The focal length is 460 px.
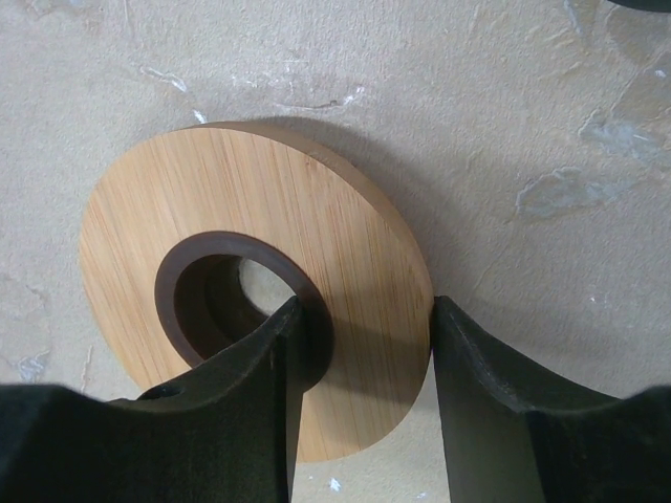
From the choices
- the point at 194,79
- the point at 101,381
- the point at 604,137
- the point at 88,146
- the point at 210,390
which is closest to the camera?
the point at 210,390

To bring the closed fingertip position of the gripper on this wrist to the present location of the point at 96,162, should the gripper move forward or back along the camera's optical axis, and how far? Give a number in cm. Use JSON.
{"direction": "forward", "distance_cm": 2.6}

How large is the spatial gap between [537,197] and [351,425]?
93 millimetres

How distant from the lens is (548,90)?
121mm

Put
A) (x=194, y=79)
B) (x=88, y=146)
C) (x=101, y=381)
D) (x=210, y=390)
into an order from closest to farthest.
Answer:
(x=210, y=390)
(x=194, y=79)
(x=88, y=146)
(x=101, y=381)

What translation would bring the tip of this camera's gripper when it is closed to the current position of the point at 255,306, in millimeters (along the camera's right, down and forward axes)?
(-41, 3, 24)

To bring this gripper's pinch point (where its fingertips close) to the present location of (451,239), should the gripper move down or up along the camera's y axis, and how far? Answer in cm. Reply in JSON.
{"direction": "up", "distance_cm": 2.2}

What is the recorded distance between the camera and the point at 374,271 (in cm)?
12.4

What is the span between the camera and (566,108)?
0.398ft

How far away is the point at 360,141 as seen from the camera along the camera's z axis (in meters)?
0.143

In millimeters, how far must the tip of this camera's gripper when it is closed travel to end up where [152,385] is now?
87

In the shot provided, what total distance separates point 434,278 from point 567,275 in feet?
0.137

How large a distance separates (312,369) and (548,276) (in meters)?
0.080

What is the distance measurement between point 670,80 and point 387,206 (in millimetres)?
81

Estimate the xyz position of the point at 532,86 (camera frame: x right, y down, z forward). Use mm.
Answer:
(55, -46, 122)

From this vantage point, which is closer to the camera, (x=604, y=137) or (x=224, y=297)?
(x=604, y=137)

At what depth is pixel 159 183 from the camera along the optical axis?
13.5cm

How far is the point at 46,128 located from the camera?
0.177 m

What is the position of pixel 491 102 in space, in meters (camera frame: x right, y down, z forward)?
(0.045, -0.043, 0.127)

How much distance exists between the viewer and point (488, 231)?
0.139 metres

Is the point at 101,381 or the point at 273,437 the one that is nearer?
the point at 273,437

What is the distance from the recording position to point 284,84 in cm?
14.4

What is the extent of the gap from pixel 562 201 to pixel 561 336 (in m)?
0.046

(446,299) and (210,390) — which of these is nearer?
(210,390)

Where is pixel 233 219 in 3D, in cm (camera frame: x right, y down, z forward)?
(-2.8, -0.9, 13.1)

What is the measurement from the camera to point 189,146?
0.127m
